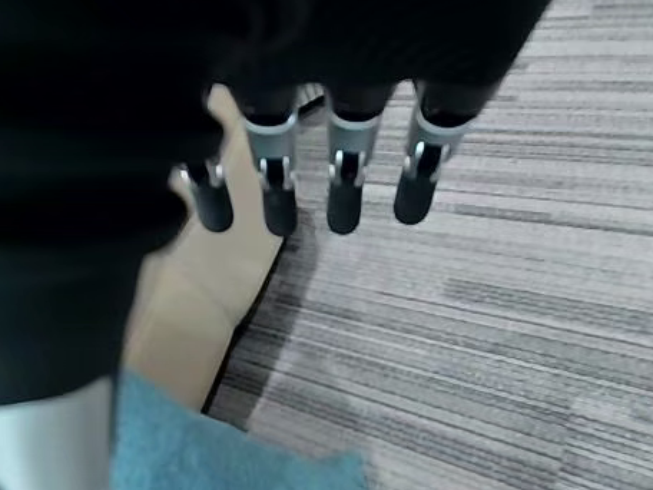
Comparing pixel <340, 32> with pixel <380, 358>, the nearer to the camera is pixel <340, 32>.
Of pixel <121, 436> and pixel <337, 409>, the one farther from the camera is pixel <337, 409>.
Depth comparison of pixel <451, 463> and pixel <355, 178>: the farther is pixel <451, 463>.
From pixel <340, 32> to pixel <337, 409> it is 496 millimeters.
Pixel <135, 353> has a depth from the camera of 420 millimeters.
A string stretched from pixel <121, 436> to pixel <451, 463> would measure 337 millimeters.
